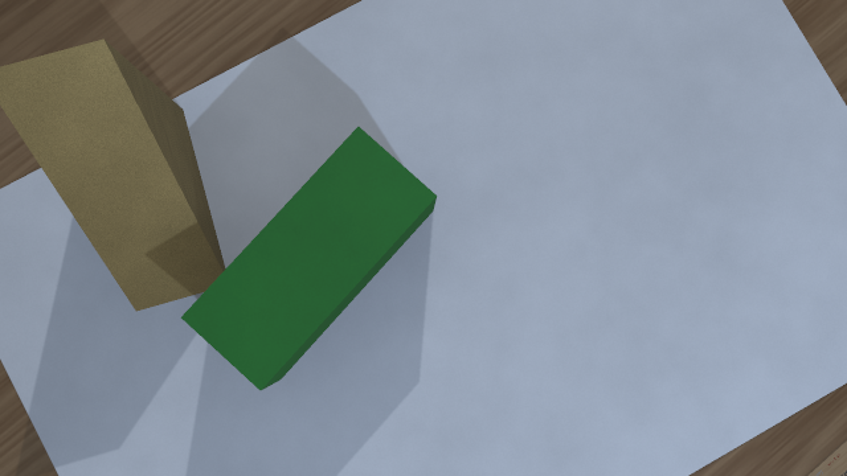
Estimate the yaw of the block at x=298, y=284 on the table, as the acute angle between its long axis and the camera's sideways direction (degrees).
48 degrees
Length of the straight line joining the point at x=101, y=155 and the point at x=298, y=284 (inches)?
3.8 inches
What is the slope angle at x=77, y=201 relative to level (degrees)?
47 degrees
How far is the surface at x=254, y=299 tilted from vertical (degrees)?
90 degrees
